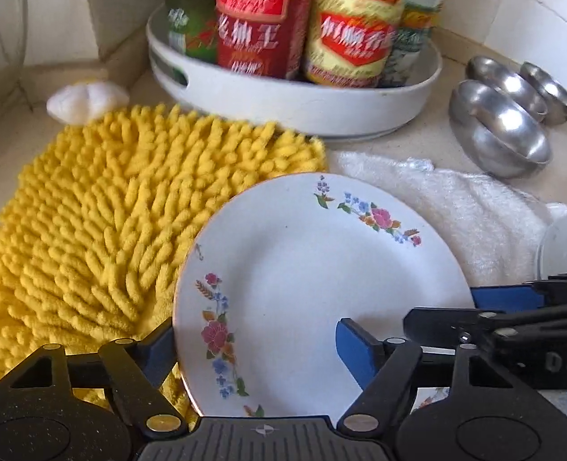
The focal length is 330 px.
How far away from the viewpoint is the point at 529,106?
318 mm

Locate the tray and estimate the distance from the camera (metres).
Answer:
[310,101], 0.218 metres

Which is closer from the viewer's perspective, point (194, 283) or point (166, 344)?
point (166, 344)

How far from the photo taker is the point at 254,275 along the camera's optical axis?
0.16 meters

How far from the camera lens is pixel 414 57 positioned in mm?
249

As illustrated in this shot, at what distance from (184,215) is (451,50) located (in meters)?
0.48

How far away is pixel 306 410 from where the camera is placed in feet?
0.45

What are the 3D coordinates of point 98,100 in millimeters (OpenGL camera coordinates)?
(-141, 103, -216)

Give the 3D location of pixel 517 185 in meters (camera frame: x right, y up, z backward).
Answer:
(0.239, 0.048, -0.278)

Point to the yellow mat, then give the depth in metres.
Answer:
(108, 231), 0.181 metres

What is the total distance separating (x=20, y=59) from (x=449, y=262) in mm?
397

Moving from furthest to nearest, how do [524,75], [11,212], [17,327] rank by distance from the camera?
[524,75], [11,212], [17,327]

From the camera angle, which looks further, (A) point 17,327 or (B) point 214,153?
(B) point 214,153

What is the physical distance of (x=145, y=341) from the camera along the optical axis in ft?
0.34

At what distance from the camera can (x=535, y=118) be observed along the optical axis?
0.29 metres

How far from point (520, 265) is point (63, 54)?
0.45 metres

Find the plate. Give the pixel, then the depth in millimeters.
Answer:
(310, 276), 166 millimeters

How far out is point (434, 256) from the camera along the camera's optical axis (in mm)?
184

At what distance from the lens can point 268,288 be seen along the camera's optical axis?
158mm

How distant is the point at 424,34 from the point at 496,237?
0.17 m
